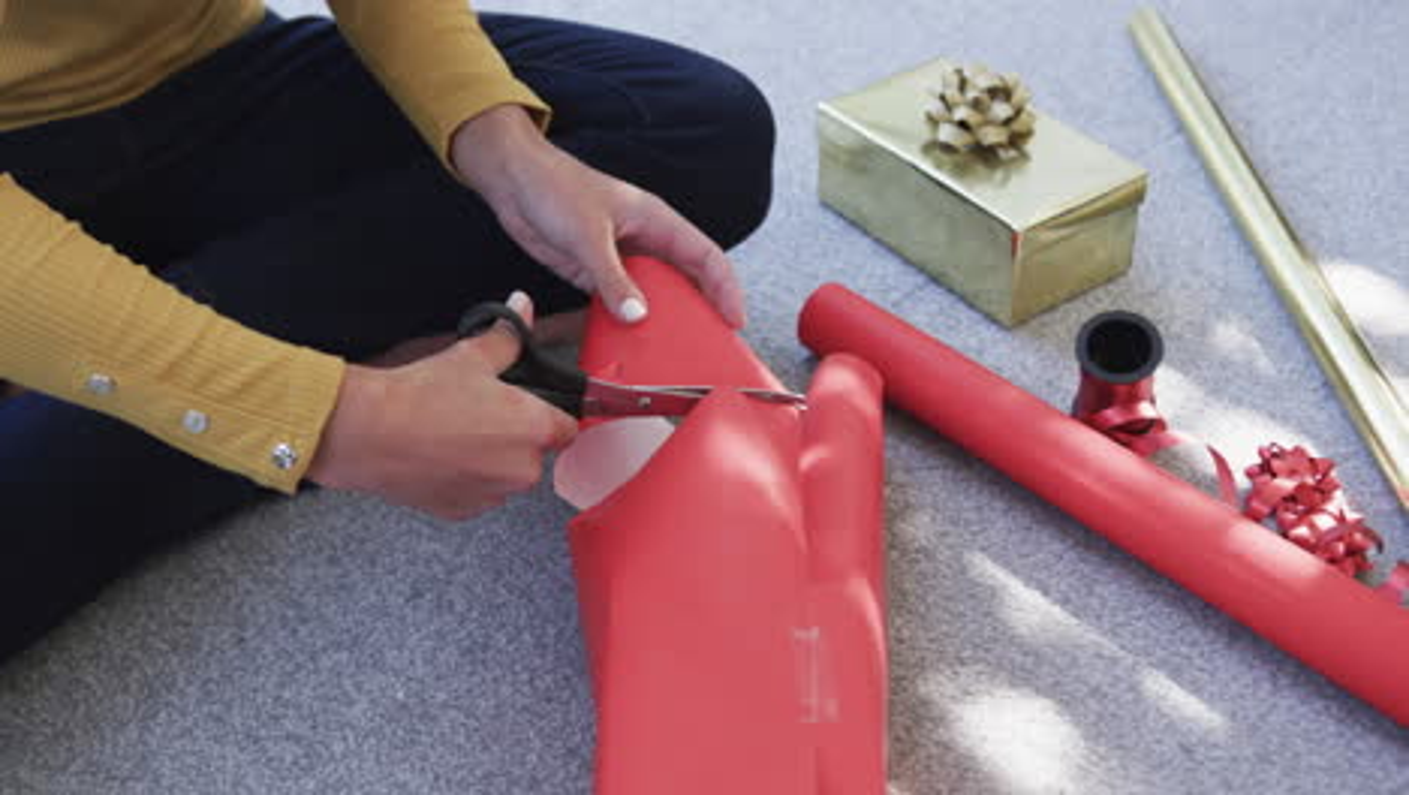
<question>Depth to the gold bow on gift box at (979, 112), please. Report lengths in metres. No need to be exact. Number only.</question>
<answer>1.4</answer>
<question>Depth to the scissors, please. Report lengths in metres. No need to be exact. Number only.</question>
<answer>1.2</answer>
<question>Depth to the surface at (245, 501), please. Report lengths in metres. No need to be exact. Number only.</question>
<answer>1.4</answer>
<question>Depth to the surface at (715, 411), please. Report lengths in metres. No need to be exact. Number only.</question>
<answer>1.2</answer>
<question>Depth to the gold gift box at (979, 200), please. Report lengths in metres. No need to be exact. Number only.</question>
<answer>1.4</answer>
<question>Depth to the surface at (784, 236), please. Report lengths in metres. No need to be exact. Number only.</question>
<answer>1.6</answer>
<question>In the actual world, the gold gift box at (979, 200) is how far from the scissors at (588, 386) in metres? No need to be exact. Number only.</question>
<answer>0.4</answer>
